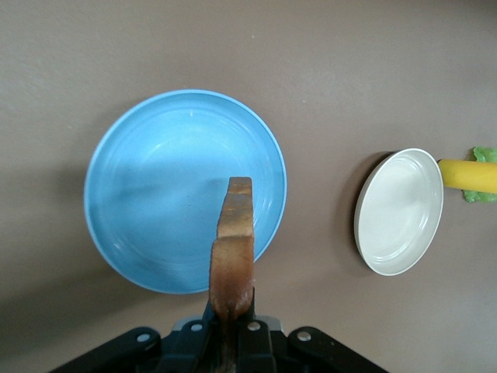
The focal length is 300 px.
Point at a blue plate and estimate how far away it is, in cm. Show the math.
Location: (163, 165)
Endpoints: (95, 243), (273, 135)
Size in pixels = sqrt((273 - 95)^2 + (243 - 135)^2) = 208 px
Real size ≈ 20.0 cm
Depth = focal length * real size / size in pixels = 300 * 20.0 / 208 = 28.8 cm
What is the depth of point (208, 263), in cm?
32.3
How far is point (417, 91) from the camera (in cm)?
46.1
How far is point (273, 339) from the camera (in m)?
0.116
